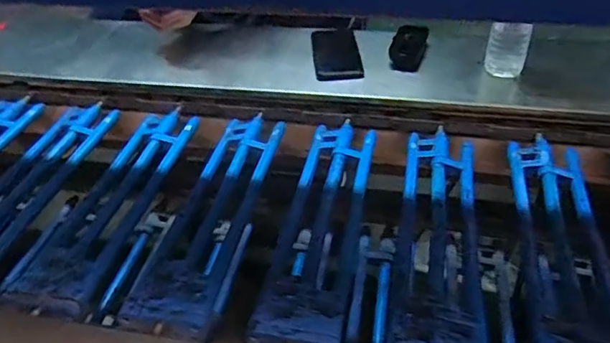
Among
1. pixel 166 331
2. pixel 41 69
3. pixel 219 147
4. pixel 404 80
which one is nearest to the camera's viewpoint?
pixel 166 331

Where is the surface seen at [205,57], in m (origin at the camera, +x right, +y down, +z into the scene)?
(-0.182, -0.208, 0.977)

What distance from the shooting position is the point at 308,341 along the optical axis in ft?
1.768

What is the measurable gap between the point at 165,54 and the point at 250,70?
7.57 inches

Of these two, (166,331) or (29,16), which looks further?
(29,16)

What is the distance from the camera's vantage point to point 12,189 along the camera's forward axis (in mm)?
746

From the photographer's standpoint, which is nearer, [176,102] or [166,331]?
[166,331]

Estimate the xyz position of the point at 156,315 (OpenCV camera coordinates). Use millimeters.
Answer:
(-158, 153, 567)

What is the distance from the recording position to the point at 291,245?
626 mm

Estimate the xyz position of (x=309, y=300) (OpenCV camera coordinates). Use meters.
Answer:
(0.005, 0.138, 0.571)

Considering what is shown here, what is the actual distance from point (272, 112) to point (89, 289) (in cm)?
39.6

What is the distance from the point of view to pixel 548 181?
2.330 ft

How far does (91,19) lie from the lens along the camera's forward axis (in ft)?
3.497

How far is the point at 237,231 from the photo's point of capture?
0.666 metres

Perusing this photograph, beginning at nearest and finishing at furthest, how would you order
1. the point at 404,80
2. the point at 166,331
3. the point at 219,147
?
the point at 166,331 → the point at 219,147 → the point at 404,80

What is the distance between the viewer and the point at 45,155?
2.603 feet

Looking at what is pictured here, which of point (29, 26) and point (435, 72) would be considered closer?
point (435, 72)

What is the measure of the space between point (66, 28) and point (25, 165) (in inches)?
15.31

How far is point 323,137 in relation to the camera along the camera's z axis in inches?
31.69

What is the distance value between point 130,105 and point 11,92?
22.2 centimetres

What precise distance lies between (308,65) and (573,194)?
459 mm

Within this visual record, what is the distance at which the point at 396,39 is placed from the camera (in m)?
0.900

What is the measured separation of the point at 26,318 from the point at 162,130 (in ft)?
1.215
